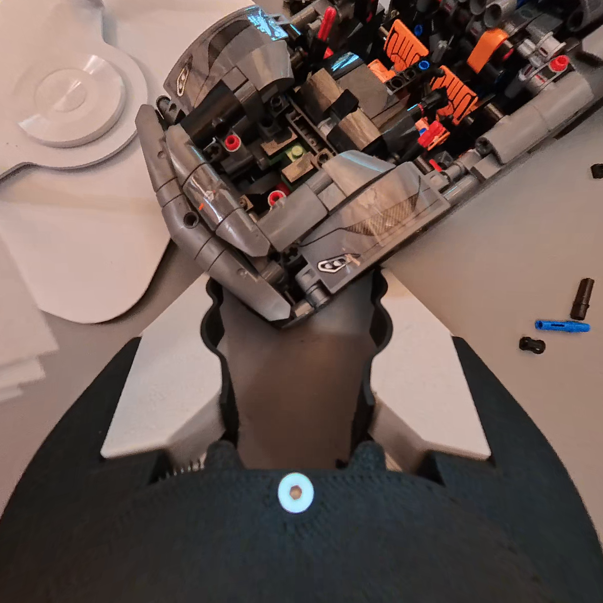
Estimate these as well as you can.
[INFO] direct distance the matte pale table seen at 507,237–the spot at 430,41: 106 mm.
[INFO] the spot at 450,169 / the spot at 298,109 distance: 69 mm.
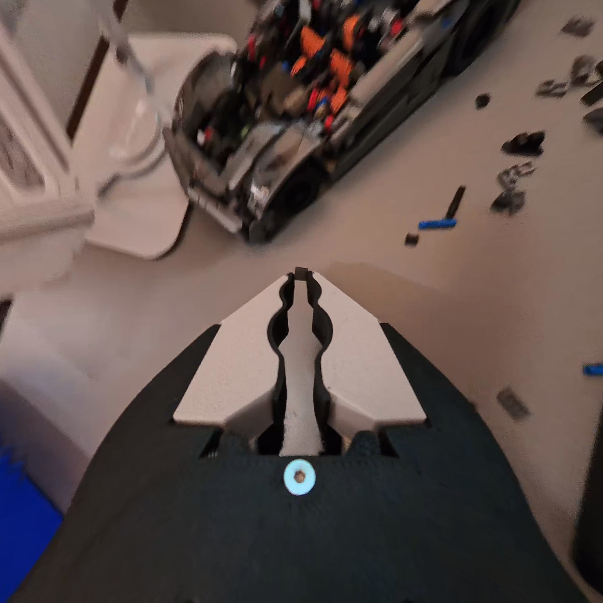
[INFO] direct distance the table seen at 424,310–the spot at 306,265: 93 mm.
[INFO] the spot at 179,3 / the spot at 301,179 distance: 286 mm.
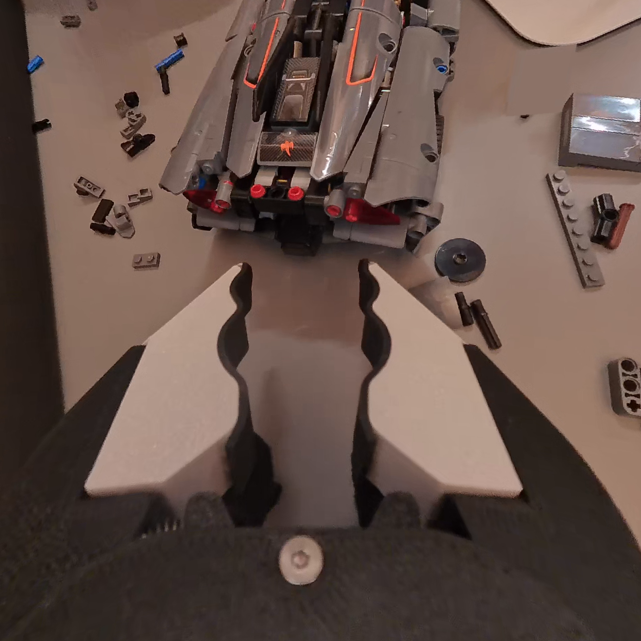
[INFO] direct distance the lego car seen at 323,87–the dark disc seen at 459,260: 104 mm.
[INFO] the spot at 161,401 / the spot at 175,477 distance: 18 mm.
